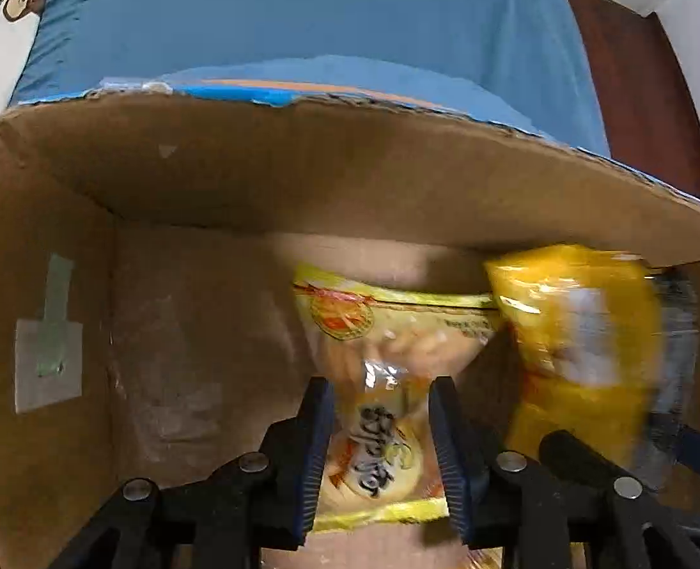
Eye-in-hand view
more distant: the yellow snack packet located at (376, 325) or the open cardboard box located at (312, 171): The yellow snack packet
